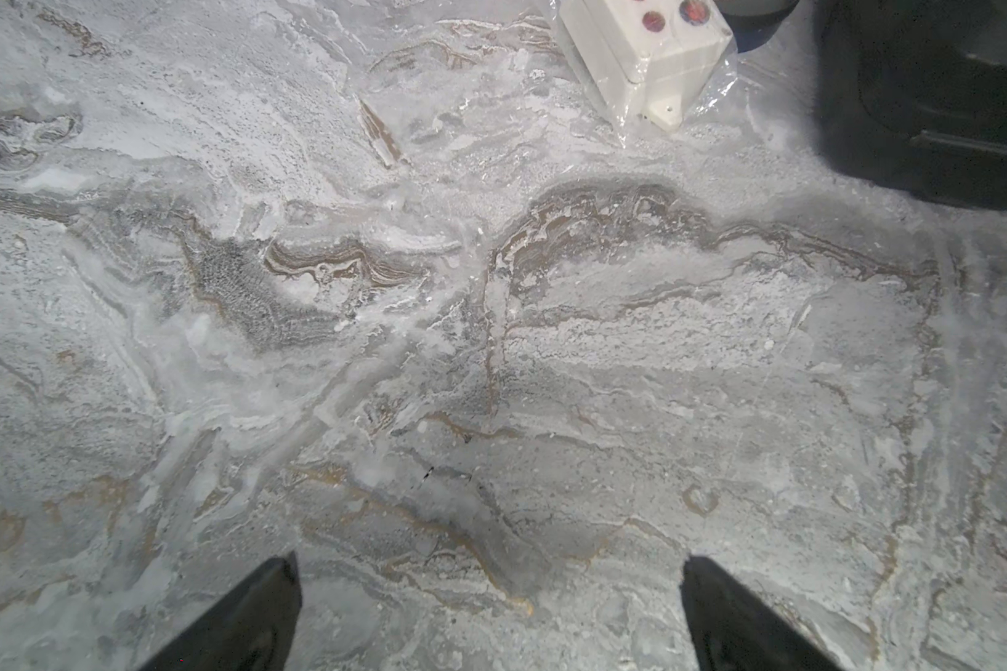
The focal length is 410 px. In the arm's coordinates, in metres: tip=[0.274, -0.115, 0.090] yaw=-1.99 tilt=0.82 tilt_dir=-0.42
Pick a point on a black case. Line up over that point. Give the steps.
Black case: at (951, 83)
Going straight down, the gripper lands at: (488, 550)
Gap right in the picture ≈ 0.186 m
Gap up in the picture ≈ 0.166 m
Picture right, in the arm's axes = (cos(yaw), sin(yaw)) = (cos(-1.99), sin(-1.99)) = (-0.407, -0.913)
Picture up, in the arm's axes = (-sin(yaw), cos(yaw)) = (0.913, -0.407)
Move = gap right × picture right + gap up × picture up = 0.186 × (-0.407, -0.913) + 0.166 × (0.913, -0.407) = (0.076, -0.237) m
Goal = tip + move = (0.274, -0.115) + (0.076, -0.237) = (0.350, -0.352) m
Distance to move = √(0.076² + (-0.237)²) = 0.249 m
Lined up before the move (within 0.02 m)? 0.249 ≥ 0.02, so no
